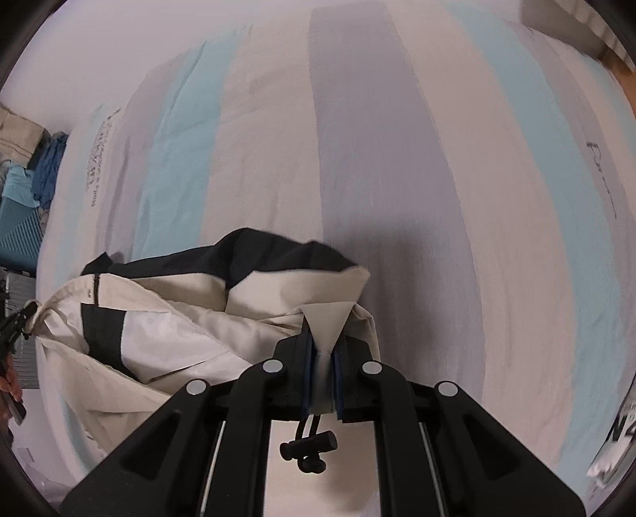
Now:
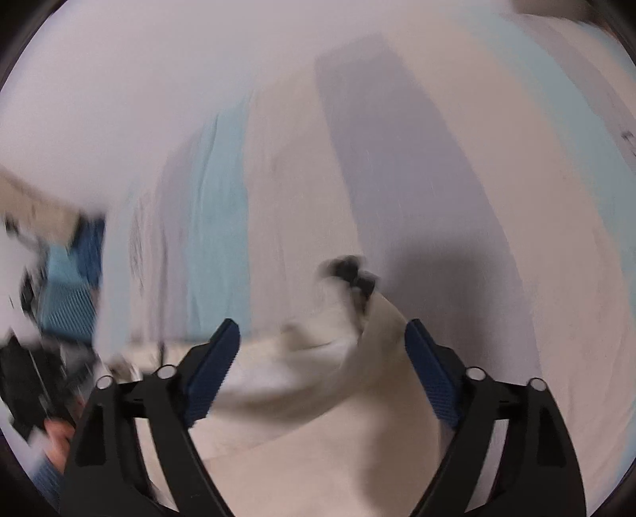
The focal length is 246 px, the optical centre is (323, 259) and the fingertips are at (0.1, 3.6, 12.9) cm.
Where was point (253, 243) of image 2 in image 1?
[217, 153]
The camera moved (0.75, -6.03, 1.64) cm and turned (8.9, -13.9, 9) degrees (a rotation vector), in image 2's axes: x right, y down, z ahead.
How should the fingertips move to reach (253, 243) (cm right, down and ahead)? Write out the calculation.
In image 1: (217, 153)
Lens distortion: too large to triangulate
Estimated depth ≈ 31.5 cm
Right of the camera ≈ -9.3 cm
Down from the camera ≈ -2.1 cm
From the fingertips = (right, down, depth) - fingertips = (-9.3, -2.1, 31.5) - (0.1, 3.6, 12.9) = (-9.4, -5.7, 18.6) cm
Would closing now pinch that exact spot? no
